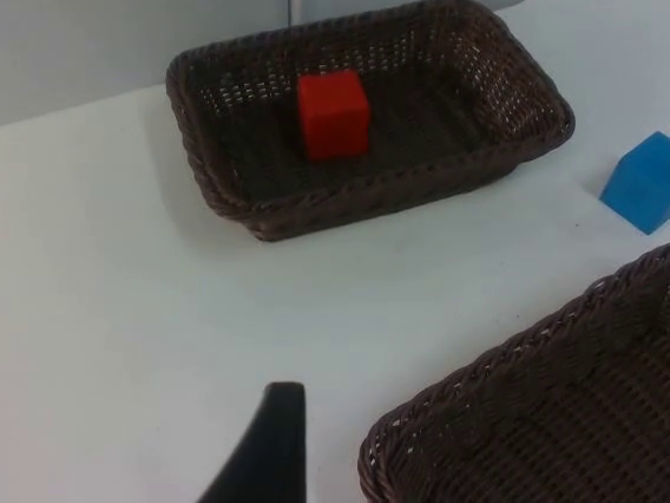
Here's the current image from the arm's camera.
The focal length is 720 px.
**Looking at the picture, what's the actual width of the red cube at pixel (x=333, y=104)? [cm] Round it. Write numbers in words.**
Five centimetres

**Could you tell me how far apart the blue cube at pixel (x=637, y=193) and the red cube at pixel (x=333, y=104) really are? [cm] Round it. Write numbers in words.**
Twenty-four centimetres

